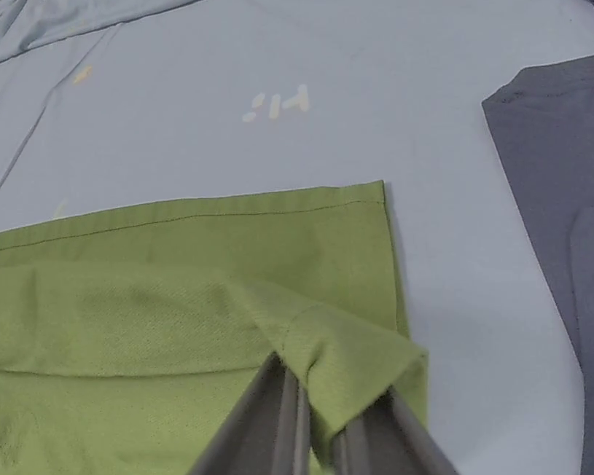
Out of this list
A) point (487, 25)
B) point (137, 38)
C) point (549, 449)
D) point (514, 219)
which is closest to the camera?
point (549, 449)

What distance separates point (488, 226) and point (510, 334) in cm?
5.3

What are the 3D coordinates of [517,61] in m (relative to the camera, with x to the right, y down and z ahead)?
(0.148, -0.112, 0.208)

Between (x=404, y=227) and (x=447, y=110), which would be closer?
(x=404, y=227)

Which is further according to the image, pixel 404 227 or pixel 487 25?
pixel 487 25

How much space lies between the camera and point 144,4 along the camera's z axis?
430 millimetres

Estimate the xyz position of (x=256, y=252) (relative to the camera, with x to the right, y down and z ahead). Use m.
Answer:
(-0.022, 0.008, 0.205)

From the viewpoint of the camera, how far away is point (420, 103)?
0.219 metres

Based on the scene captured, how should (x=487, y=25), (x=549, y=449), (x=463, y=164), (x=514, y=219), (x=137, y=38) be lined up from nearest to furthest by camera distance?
(x=549, y=449) → (x=514, y=219) → (x=463, y=164) → (x=487, y=25) → (x=137, y=38)

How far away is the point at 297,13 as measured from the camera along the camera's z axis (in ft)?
1.020

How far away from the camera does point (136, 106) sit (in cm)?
31.9

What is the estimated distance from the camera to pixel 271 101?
0.860 ft

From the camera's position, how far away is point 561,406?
0.131 metres

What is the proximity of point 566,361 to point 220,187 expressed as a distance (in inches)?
8.26

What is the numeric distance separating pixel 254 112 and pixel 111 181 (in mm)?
126

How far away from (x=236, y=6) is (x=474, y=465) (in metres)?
0.429

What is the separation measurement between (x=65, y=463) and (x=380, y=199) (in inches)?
8.70

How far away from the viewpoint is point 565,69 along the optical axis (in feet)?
0.608

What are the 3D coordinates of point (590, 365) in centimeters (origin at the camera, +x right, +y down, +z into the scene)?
(11.8, 5.8, 12.9)

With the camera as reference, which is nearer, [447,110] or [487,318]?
[487,318]

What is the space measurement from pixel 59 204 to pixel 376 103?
267 millimetres

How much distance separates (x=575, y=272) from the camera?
145mm

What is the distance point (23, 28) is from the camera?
552 mm
